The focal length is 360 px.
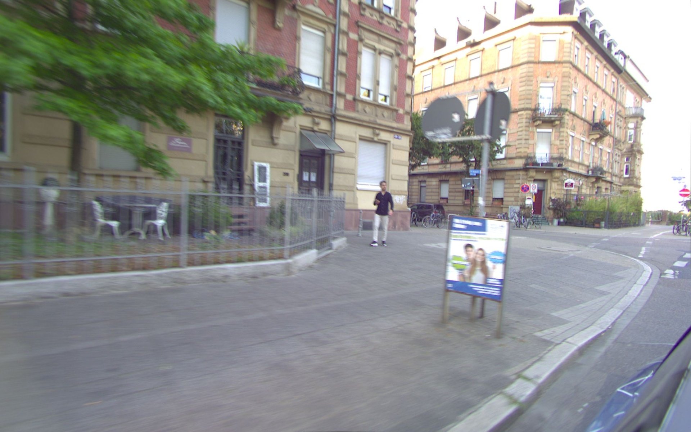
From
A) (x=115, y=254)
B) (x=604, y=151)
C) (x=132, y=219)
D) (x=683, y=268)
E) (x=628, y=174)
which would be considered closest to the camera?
(x=115, y=254)

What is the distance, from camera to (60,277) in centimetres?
412

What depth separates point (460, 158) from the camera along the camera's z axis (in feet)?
110

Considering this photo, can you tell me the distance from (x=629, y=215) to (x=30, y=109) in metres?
37.0

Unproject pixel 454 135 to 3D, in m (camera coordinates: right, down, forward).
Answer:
(1.42, -0.92, 4.48)

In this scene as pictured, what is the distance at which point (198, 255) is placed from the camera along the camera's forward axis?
5.70 meters

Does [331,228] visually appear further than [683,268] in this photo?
No

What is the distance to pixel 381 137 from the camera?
1489cm

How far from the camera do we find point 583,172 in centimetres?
3116

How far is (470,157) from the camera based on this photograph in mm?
28514

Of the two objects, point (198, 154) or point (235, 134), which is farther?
point (235, 134)

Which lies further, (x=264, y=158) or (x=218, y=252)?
(x=264, y=158)

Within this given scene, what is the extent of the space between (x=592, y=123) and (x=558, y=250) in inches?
1097

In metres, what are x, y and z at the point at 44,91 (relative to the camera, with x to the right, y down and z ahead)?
(-3.65, -1.43, 4.40)

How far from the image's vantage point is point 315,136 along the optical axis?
41.7ft

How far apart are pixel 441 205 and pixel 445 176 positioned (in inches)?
185

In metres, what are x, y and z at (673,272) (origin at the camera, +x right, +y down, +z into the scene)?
(8.15, 1.43, 8.75)

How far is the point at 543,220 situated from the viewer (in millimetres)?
24690

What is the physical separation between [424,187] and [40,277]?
35.6 m

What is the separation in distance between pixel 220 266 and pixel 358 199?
9570 mm

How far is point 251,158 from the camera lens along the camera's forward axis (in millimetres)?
11663

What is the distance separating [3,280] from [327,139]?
10.3 m

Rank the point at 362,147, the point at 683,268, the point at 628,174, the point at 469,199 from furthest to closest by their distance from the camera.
the point at 628,174 > the point at 469,199 > the point at 362,147 > the point at 683,268
